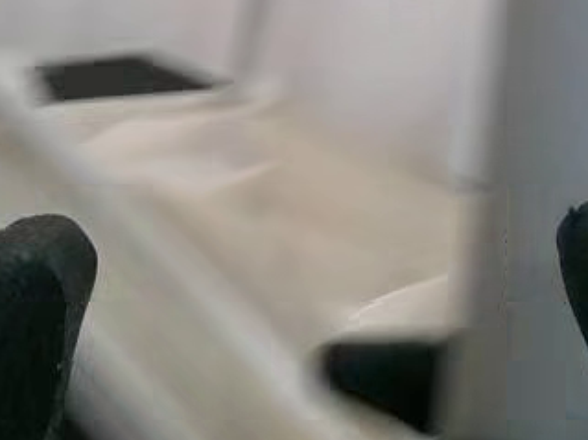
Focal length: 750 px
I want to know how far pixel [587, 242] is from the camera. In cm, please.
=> The depth is 9 cm.
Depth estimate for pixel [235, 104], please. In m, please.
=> Estimated at 0.66 m.
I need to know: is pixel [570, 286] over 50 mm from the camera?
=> Yes.
